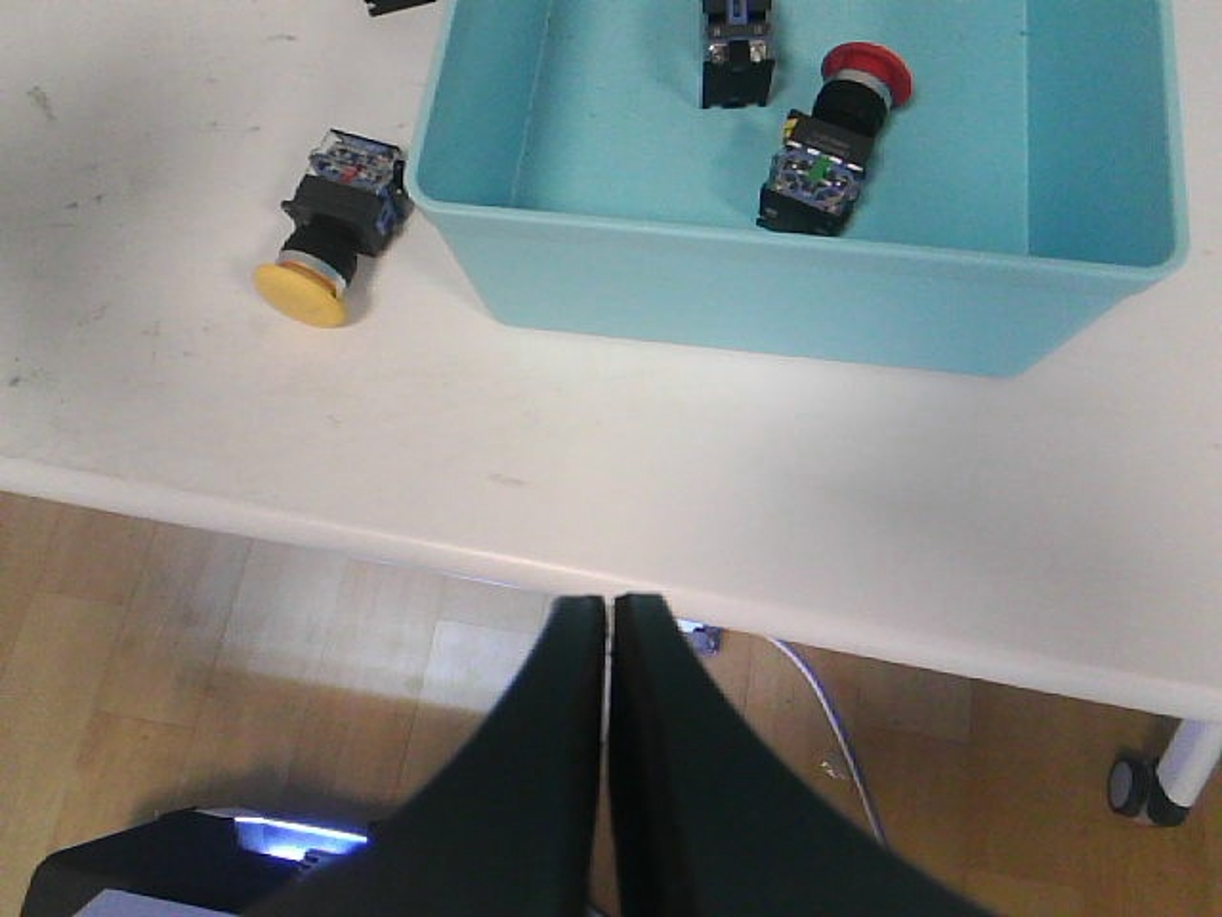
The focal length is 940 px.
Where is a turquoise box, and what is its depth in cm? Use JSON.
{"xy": [592, 199], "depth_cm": 40.5}
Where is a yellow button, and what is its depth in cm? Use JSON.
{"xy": [302, 295], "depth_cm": 37.1}
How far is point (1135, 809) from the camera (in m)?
1.03
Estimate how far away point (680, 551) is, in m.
0.36
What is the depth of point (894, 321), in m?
0.33
